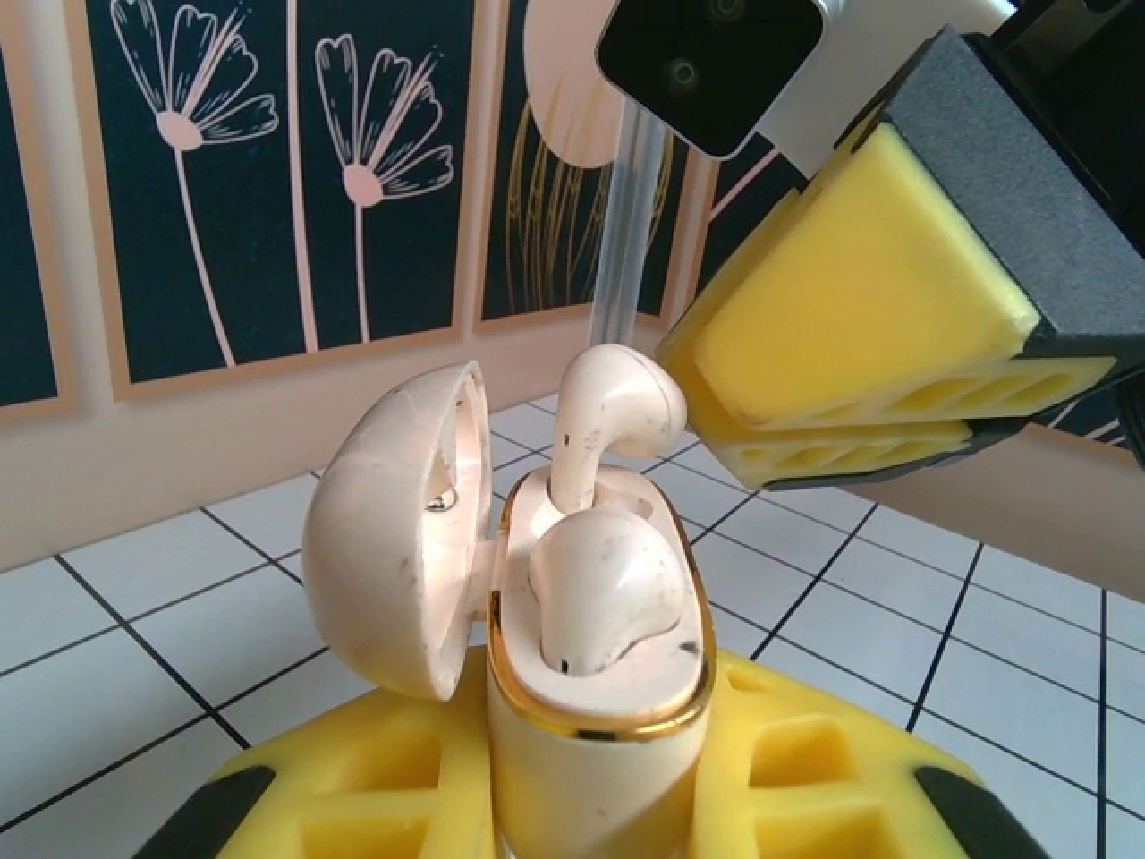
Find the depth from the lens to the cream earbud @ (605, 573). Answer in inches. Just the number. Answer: 2.5
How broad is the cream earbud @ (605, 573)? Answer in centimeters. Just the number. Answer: 1.5
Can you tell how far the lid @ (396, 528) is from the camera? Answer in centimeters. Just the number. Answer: 6.6
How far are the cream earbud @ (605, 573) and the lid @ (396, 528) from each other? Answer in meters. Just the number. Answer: 0.020
